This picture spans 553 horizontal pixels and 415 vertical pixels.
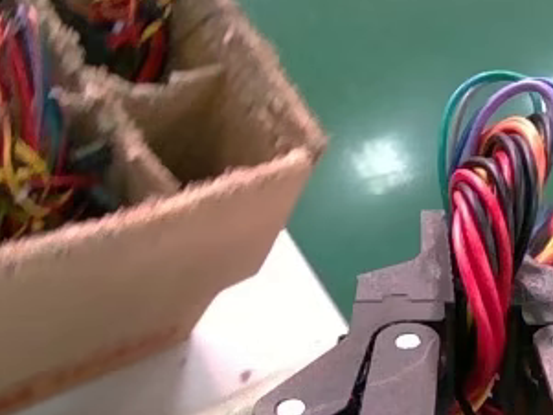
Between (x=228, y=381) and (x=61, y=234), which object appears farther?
(x=228, y=381)

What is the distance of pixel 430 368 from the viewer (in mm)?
105

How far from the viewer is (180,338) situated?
0.663 meters

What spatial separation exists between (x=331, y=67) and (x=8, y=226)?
159.1 cm

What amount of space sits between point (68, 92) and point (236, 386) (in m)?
0.293

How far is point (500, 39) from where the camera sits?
2348 mm

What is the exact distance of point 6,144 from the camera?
437 millimetres

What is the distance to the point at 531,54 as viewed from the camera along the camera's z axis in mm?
2378

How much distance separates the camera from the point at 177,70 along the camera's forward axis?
22.27 inches

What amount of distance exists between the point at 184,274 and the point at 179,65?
0.144 meters

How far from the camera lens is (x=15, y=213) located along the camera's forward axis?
1.534 feet

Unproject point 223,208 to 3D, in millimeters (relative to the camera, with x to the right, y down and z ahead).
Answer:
(-28, 1, 464)

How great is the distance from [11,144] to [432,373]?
0.377m

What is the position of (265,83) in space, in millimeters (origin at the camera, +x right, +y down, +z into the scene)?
(-5, -76, 503)

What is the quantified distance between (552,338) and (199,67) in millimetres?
456

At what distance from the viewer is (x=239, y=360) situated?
68.9 centimetres

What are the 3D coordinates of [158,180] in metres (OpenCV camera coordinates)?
(-0.062, -0.014, 0.458)

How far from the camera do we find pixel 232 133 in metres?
0.543
